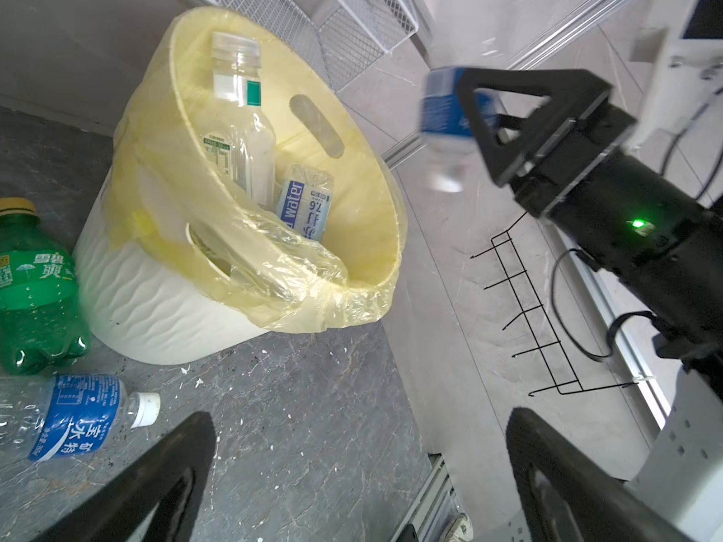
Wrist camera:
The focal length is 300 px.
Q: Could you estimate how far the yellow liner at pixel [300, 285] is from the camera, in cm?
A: ~19.5 centimetres
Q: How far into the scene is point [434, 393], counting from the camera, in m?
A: ~0.821 metres
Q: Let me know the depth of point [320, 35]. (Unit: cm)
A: ~41.2 centimetres
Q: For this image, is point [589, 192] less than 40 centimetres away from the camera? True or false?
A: true
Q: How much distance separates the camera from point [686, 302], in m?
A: ~0.167 metres
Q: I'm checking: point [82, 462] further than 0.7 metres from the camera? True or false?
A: false
